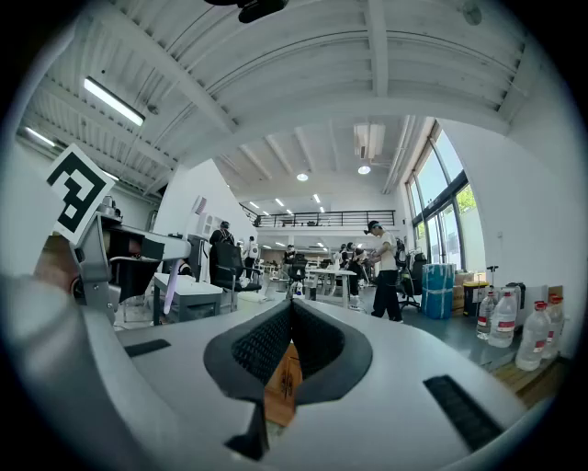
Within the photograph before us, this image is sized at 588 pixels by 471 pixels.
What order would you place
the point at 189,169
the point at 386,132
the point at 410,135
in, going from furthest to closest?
the point at 386,132
the point at 410,135
the point at 189,169

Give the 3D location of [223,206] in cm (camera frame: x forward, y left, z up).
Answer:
(391.4, 216.1, 82.6)

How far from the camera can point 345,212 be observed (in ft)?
19.687

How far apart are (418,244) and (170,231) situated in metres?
6.990

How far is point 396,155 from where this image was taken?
12.024 ft

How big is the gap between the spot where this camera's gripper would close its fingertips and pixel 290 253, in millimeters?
4918

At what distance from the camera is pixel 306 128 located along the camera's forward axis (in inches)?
170.97

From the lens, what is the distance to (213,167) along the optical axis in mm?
3392

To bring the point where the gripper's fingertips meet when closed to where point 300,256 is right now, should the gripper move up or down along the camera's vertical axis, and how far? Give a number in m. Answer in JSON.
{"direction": "down", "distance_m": 0.608}

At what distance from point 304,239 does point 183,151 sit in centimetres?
562.5

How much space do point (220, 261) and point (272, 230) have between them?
16.610 ft

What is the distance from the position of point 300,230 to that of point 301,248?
150.1cm

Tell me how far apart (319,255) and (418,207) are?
4.944 m

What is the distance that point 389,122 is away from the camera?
3.128 metres

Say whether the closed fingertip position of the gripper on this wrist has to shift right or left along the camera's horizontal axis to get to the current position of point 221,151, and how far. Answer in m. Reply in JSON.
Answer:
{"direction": "left", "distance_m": 1.081}

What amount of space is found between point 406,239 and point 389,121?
13.505 ft

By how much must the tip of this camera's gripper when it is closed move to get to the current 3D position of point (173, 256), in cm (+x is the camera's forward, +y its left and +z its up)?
(2.6, 13.7, 2.6)

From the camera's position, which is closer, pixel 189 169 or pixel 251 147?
pixel 189 169

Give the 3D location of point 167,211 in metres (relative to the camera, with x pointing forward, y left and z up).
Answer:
(2.033, 2.365, 0.420)

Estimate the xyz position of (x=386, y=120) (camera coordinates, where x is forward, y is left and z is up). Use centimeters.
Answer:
(307.7, -280.9, 348.7)

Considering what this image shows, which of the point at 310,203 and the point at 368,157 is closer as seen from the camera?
the point at 368,157

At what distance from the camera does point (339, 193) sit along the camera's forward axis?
604.6cm

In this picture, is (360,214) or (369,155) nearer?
(369,155)

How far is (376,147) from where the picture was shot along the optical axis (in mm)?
3899

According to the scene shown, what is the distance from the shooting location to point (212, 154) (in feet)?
5.908

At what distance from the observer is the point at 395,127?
319.5cm

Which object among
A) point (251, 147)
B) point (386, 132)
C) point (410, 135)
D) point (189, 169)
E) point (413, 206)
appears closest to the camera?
point (189, 169)
